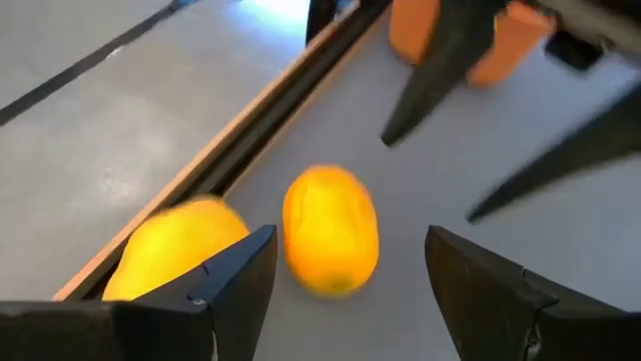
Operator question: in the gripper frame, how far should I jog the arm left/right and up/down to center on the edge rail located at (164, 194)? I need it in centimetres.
left: 11.0 cm and down: 2.0 cm
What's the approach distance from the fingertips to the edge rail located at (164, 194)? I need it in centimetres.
9.2 cm
